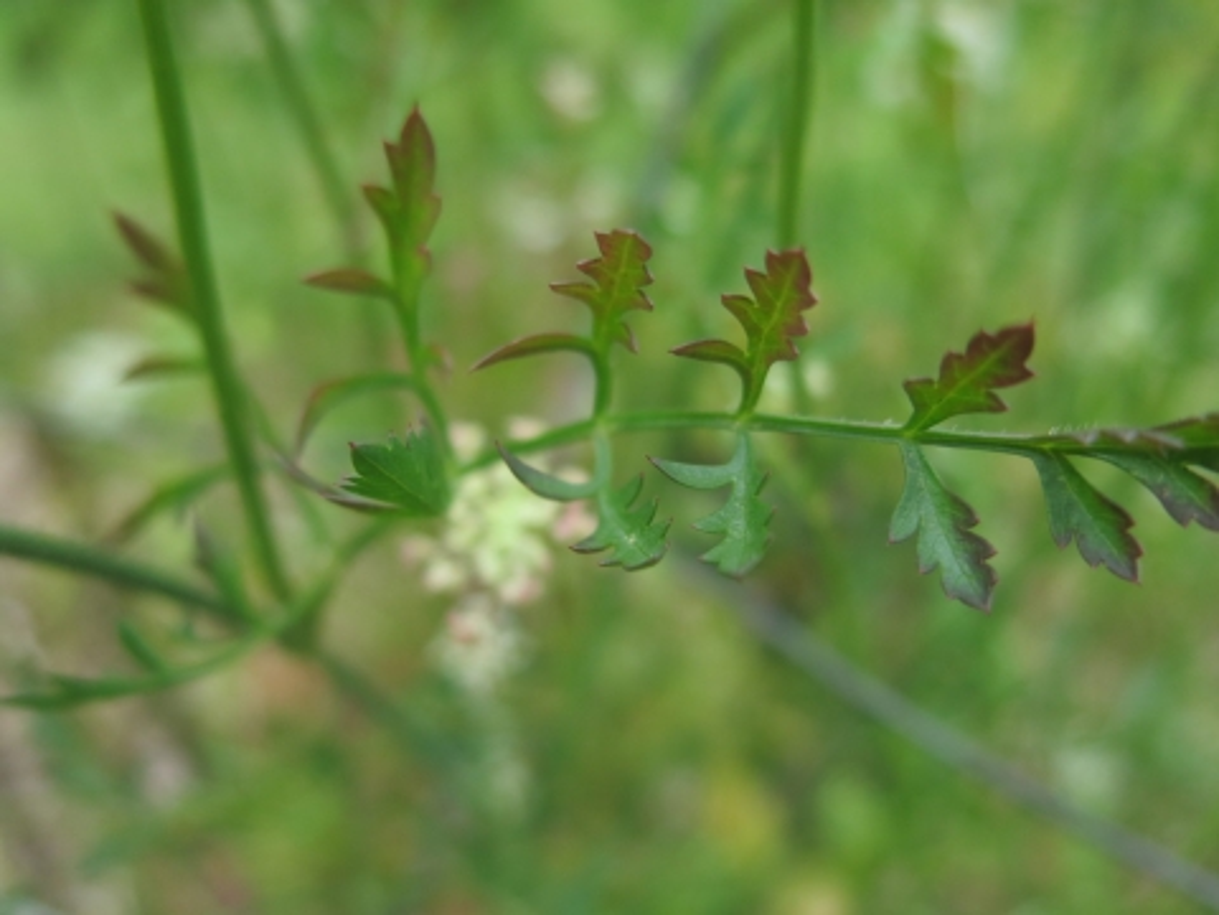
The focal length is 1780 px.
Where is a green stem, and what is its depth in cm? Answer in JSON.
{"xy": [813, 430], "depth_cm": 8.3}
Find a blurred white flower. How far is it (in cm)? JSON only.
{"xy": [478, 644], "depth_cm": 11.9}
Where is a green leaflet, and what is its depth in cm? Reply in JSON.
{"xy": [943, 532], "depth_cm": 8.1}
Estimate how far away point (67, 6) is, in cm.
16.7
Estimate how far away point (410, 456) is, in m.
0.080
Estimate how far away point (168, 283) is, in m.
0.098
